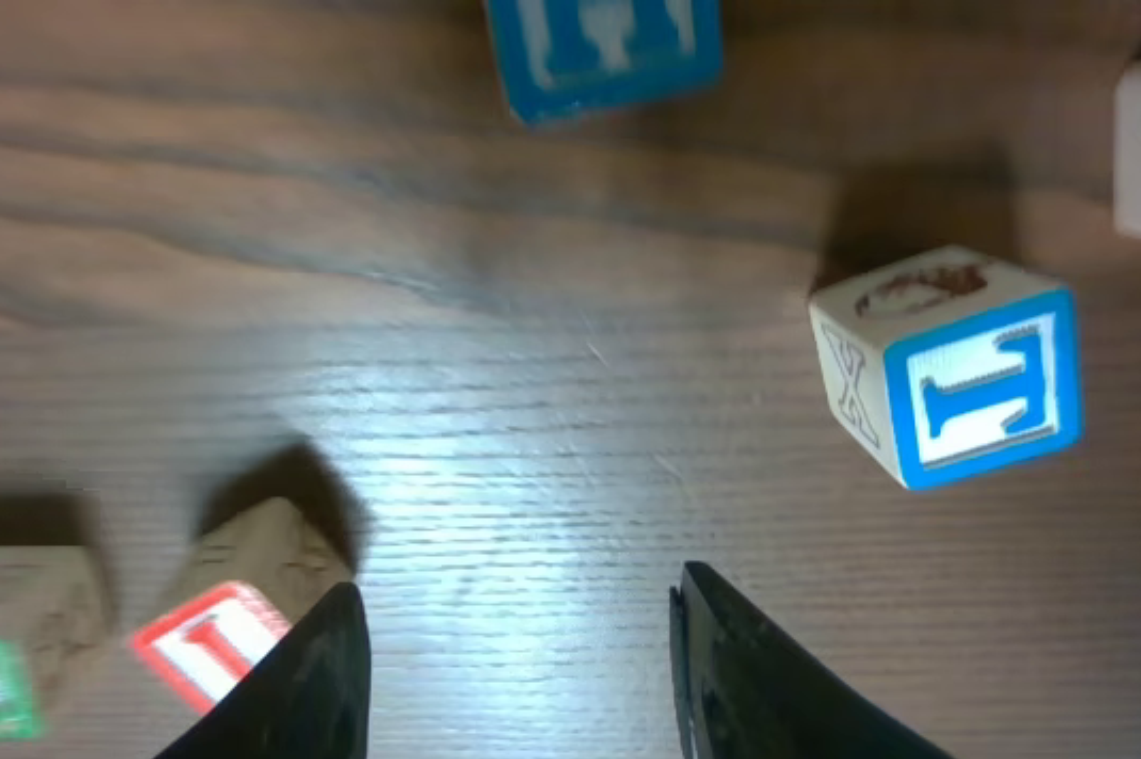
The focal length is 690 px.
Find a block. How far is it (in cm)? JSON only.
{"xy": [947, 329], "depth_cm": 11.0}
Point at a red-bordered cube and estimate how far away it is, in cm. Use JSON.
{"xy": [203, 642], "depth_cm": 13.6}
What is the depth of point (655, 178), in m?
0.13
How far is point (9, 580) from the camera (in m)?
0.15
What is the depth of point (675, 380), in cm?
14.6
